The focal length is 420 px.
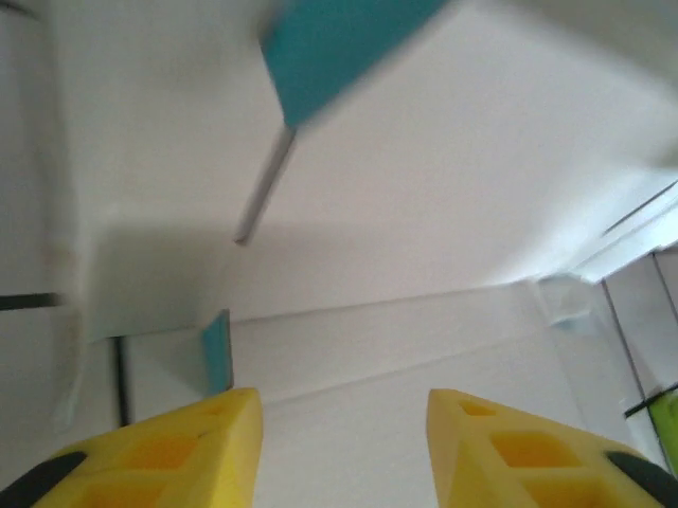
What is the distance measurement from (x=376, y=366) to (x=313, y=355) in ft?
0.096

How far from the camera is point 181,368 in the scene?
131 millimetres

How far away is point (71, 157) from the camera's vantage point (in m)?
0.132

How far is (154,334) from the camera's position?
129 millimetres

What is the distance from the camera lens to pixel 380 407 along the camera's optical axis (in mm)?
164

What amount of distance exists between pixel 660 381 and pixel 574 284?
0.103 metres

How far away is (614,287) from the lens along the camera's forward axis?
295mm

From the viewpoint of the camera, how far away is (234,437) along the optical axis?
7.3 centimetres

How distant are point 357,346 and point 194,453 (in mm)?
107

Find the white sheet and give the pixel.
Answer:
[424, 191]

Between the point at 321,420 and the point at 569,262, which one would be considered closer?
the point at 321,420

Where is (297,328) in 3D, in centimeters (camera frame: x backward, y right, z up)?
(-15.6, -1.5, -2.7)

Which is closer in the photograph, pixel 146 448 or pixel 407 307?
pixel 146 448

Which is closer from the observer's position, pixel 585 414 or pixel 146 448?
pixel 146 448

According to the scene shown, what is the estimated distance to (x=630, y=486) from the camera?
0.181ft

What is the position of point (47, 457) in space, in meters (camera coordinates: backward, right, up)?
(-0.107, -0.075, -0.052)

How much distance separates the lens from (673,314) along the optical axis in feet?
1.091

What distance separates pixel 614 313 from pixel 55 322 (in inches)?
12.50
